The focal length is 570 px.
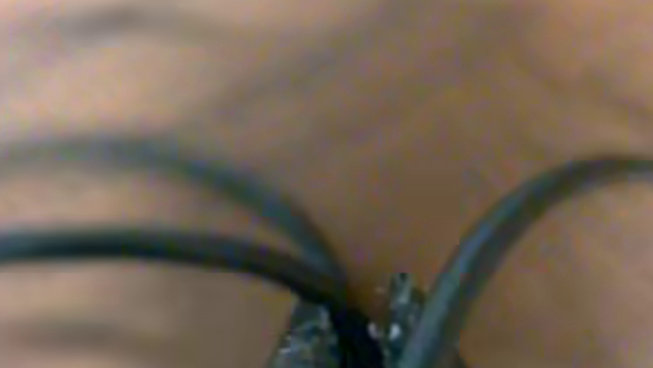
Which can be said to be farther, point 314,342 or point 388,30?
point 388,30

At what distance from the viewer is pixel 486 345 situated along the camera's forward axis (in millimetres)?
99

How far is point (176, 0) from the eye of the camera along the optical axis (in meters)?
0.12

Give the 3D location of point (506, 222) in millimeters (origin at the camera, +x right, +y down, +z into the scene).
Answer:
(32, 7, 101)

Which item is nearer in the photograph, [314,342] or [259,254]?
[314,342]

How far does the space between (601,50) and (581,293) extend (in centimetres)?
4.4

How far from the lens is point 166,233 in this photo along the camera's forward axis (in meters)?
0.11

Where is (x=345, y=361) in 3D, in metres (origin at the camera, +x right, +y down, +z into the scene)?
(0.003, 0.023, 0.077)

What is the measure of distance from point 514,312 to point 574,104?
38 mm

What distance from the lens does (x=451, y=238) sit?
10.2cm

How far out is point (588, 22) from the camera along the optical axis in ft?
0.34

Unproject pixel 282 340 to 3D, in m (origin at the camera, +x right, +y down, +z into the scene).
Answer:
(-0.007, 0.026, 0.098)

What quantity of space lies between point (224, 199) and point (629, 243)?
73mm

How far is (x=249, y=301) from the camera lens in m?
0.11

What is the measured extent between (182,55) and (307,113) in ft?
0.10

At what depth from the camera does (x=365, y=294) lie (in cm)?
10.4

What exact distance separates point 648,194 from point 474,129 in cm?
3.2

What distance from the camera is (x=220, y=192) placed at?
0.363 ft

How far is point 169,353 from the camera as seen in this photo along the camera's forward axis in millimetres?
109
